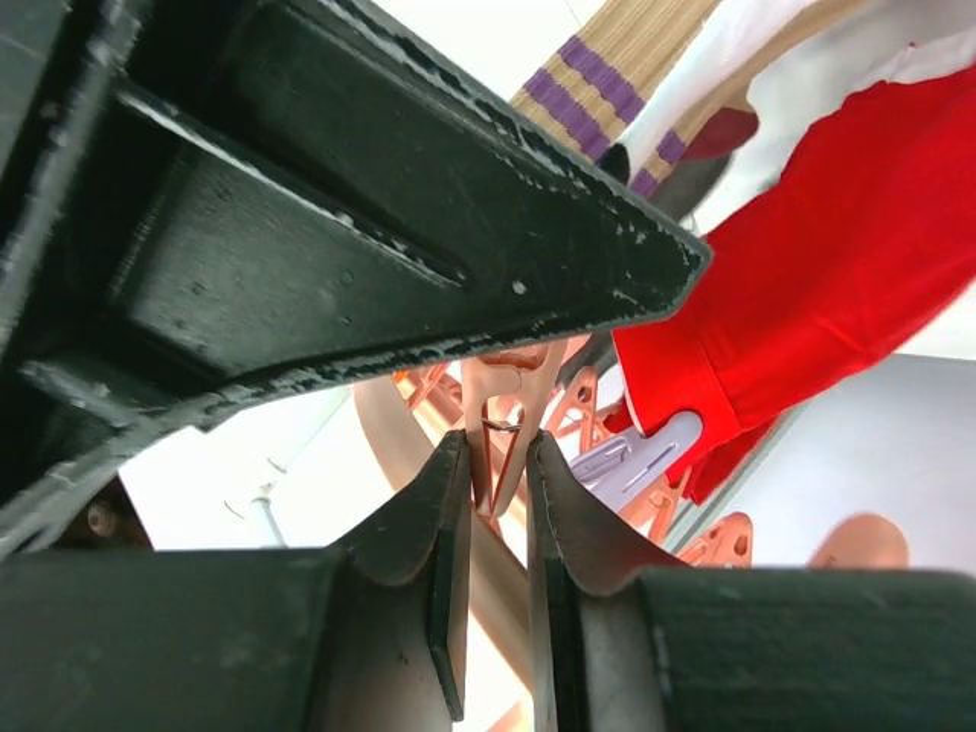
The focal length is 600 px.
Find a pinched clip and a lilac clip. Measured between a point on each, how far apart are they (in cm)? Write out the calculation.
Pinched clip: pixel (499, 420), depth ≈ 13.4 cm
Lilac clip: pixel (648, 453), depth ≈ 23.9 cm
Difference across the image ≈ 6.5 cm
Depth difference = 23.9 - 13.4 = 10.5 cm
Distance = sqrt(difference across the image^2 + depth difference^2) = sqrt(6.5^2 + 10.5^2) = 12.3 cm
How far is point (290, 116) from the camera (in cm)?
7.9
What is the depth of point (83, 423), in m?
0.09
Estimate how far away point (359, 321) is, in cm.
9.1
